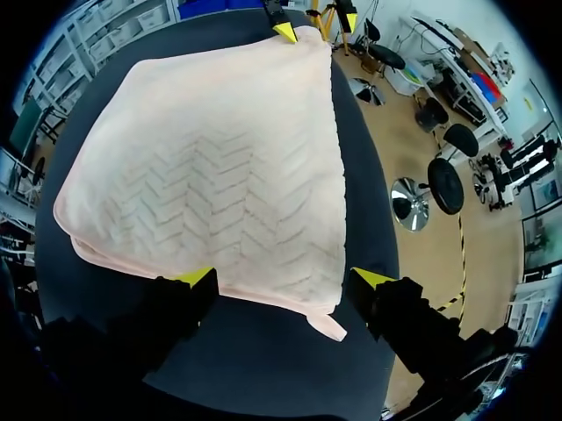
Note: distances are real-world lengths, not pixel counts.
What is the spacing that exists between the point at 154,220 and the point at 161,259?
1.40 inches

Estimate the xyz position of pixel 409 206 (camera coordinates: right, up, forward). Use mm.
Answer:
(823, 6, 1024)

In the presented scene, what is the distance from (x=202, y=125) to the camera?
0.166 m

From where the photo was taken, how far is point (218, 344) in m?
0.120

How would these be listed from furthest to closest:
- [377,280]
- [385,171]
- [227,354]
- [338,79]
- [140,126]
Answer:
[385,171]
[338,79]
[140,126]
[227,354]
[377,280]

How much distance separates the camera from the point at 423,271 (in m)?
0.932

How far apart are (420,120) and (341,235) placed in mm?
1850

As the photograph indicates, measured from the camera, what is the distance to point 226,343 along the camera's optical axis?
0.121 meters

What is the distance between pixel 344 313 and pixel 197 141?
0.694 feet

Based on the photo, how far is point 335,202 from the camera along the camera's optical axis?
149 mm

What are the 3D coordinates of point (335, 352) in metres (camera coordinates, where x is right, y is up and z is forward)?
(0.046, -0.132, 0.126)

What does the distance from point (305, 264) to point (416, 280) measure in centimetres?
123.1

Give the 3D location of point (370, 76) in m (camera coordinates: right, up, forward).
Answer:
(0.865, 1.330, 1.385)

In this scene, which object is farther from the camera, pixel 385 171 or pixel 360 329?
pixel 385 171

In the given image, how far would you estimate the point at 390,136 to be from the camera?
3.929 ft

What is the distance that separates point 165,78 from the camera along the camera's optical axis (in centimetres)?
19.2

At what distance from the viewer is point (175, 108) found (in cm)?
17.3

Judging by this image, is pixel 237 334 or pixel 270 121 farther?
pixel 270 121

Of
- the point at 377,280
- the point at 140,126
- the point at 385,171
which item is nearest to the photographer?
the point at 377,280

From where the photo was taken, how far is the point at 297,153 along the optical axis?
16.2cm

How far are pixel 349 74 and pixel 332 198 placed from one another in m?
1.840

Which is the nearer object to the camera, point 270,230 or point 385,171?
point 270,230

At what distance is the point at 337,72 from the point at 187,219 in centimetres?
28.6
